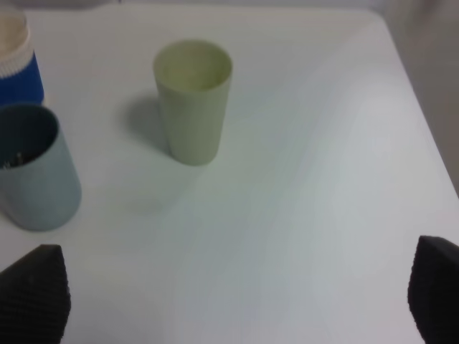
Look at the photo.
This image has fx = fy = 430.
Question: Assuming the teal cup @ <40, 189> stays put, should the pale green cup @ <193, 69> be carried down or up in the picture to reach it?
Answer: down

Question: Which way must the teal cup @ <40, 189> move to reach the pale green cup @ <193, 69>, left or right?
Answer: right

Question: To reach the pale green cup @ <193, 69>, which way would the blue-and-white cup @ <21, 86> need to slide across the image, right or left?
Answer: right

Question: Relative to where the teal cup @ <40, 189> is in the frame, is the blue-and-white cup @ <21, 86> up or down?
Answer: up

